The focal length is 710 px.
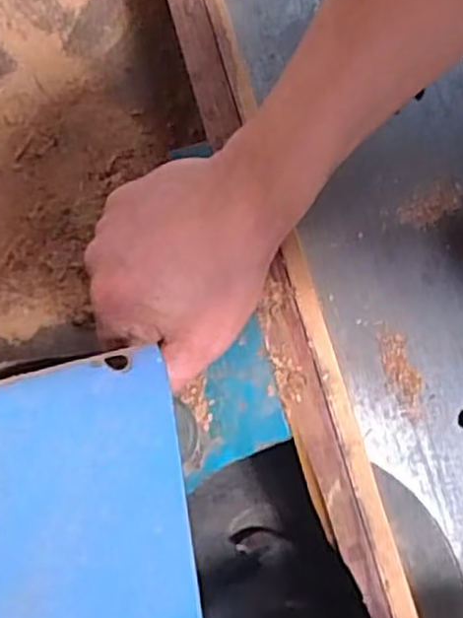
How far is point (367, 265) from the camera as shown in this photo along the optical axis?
481 mm

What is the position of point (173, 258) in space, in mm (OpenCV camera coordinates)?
(-25, -25, 333)

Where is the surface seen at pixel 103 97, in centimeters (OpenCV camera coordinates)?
(-9.4, -15.9, 52.2)

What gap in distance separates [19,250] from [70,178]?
0.195ft

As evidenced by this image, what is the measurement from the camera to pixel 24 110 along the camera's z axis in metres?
0.53

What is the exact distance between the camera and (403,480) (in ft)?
1.53

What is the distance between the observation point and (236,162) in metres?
0.33

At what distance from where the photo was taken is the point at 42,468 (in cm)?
32.0

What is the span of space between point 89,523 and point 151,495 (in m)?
0.03

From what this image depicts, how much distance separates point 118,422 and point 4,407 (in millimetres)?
47

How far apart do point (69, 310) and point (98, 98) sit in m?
0.15

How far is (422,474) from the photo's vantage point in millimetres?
464

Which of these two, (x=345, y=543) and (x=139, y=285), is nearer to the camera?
(x=139, y=285)

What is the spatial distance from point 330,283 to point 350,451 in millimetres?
139

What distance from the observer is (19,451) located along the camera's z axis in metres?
0.32

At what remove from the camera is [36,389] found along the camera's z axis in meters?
0.32

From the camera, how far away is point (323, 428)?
0.38 metres

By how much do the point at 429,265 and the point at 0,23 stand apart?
37.7 centimetres

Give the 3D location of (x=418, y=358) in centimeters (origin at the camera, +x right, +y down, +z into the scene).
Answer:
(12.4, 3.0, 47.0)
